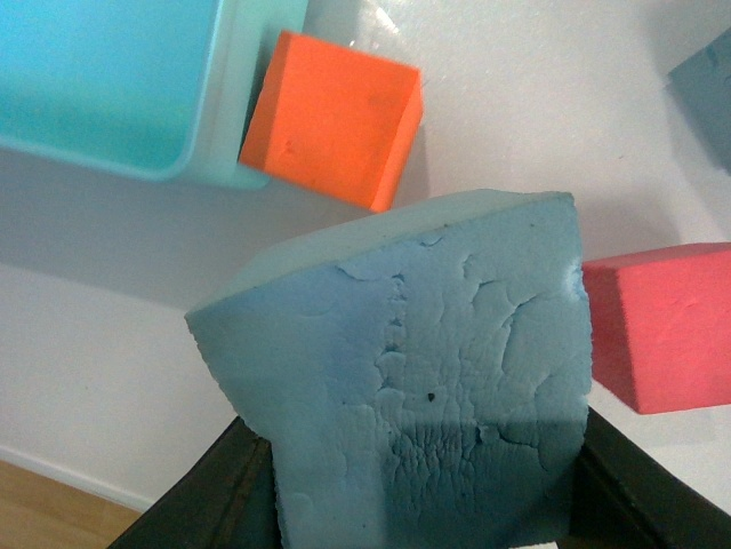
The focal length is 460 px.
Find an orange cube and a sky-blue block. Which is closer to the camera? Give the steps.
Orange cube: pixel (332, 120), depth ≈ 19.0 cm
Sky-blue block: pixel (434, 333), depth ≈ 7.3 cm
Comparison: 7.3 < 19.0
Closer to the camera: sky-blue block
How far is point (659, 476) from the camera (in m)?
0.07
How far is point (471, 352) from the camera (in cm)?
7.3
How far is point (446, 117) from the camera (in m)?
0.24
